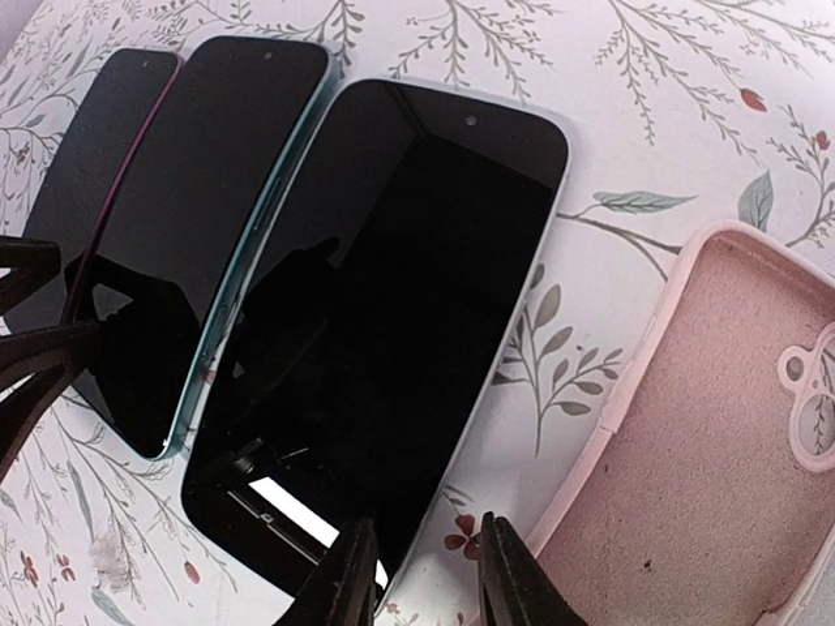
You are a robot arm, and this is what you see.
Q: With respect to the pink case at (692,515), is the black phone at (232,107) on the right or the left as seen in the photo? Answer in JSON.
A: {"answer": "left"}
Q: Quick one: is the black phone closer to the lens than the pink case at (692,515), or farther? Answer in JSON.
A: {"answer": "farther"}
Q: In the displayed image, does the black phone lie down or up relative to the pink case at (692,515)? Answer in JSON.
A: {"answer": "up"}
